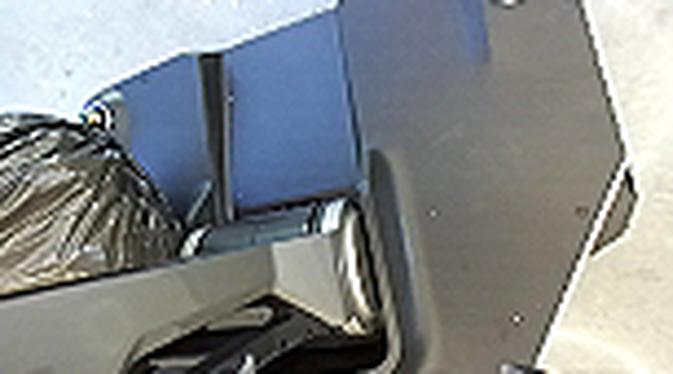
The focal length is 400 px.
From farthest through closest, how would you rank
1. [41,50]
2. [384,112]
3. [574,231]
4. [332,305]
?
[41,50] → [384,112] → [574,231] → [332,305]

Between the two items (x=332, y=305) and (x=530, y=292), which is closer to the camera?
(x=332, y=305)

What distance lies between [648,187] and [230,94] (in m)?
0.609

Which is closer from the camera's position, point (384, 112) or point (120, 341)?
point (120, 341)

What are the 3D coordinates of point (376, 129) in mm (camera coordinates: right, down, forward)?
(40, -59, 410)

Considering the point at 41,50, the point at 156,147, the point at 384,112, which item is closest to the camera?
the point at 384,112

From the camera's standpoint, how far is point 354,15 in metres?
0.428

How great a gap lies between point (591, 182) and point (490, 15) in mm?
179

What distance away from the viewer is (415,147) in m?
0.398

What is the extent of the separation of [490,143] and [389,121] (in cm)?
9.9

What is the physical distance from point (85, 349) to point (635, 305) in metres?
0.700

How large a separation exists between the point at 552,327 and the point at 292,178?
313 millimetres

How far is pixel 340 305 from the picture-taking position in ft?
1.051

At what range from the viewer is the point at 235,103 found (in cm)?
53.5

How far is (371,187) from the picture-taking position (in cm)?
40.1

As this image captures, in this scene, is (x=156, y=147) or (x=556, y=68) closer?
(x=556, y=68)

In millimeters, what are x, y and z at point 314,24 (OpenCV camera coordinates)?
(-27, -201, 493)

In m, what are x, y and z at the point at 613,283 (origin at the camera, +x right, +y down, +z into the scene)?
(0.415, 0.146, 0.605)

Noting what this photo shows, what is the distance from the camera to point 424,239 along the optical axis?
0.388 meters

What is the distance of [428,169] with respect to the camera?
39.3cm

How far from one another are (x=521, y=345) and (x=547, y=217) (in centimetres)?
11.7

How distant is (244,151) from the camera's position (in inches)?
20.54

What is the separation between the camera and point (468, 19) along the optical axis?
0.390 m
